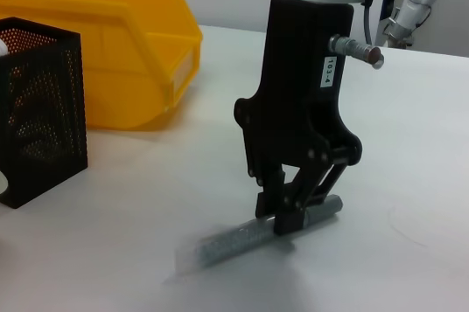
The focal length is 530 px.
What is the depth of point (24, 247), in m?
0.334
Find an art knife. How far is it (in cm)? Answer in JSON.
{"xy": [228, 240], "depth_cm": 33.7}
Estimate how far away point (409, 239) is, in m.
0.359
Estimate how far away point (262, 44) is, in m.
0.756
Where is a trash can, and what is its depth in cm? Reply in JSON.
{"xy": [106, 24], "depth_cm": 43.4}
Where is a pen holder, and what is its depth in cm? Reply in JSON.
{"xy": [18, 120], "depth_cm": 35.1}
